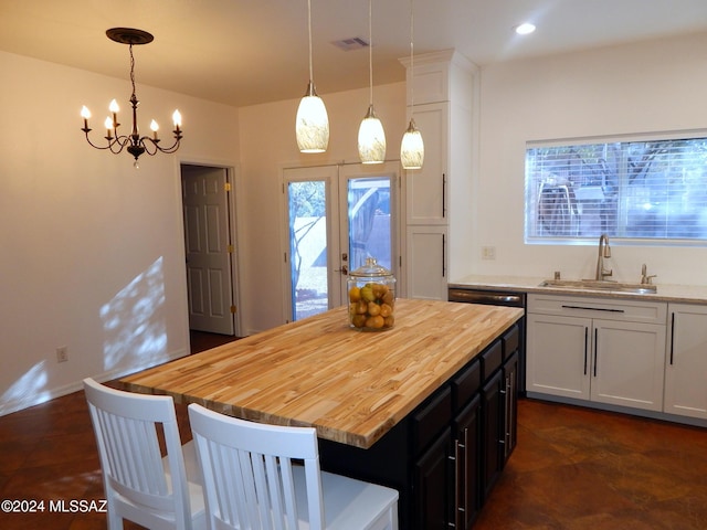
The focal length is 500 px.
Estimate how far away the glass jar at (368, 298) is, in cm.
236.3
